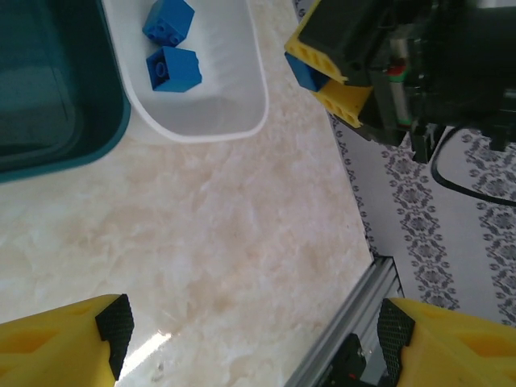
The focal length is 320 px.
| Tool tip up/down in camera frame to the blue brick seen at (x=172, y=66) | up |
| tool-frame planar gripper move to the blue lego seen at (x=169, y=19) | 3.2 inches left, then 3.6 inches up |
| the blue lego seen at (x=169, y=19) ahead of fingertips along the approach axis | 10.5 inches |
| sideways move to the blue brick seen at (x=172, y=66) | 3.0 inches left |
| jaw tips to the blue brick seen at (x=172, y=66) forward along the gripper's axis | 9.7 inches |
